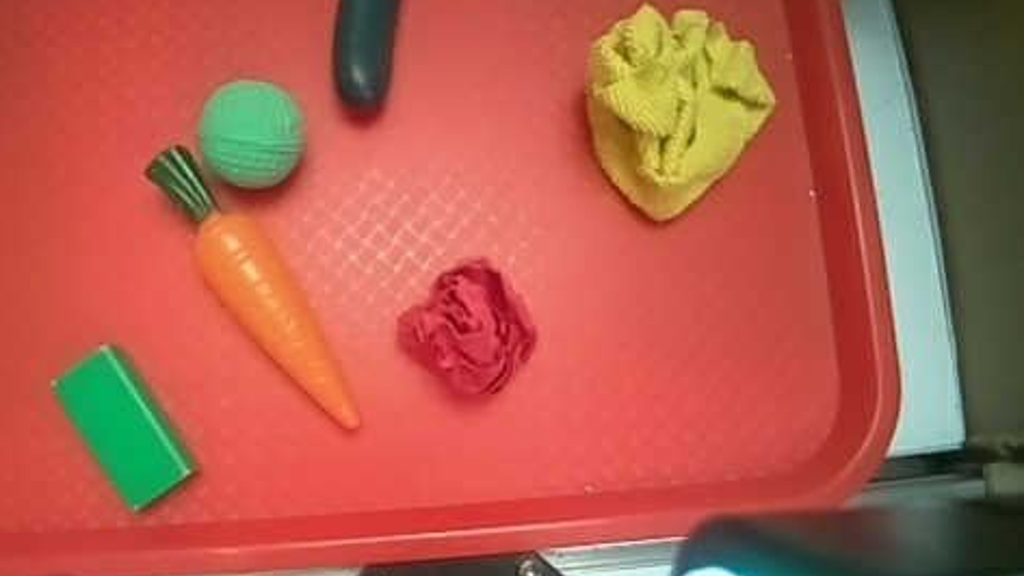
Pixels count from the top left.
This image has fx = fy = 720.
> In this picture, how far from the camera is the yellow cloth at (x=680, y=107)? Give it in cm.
Roughly 25.4 centimeters.
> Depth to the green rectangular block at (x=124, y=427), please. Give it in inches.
Maybe 10.7 inches.
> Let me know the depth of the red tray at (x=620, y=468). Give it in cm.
Estimated at 28.3 centimeters.
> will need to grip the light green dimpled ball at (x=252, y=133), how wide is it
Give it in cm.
Roughly 3.9 centimeters.
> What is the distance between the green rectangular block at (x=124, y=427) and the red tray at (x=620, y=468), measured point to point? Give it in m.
That's roughly 0.194 meters.
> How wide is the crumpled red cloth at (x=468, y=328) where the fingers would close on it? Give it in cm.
I'd say 4.3 centimeters.
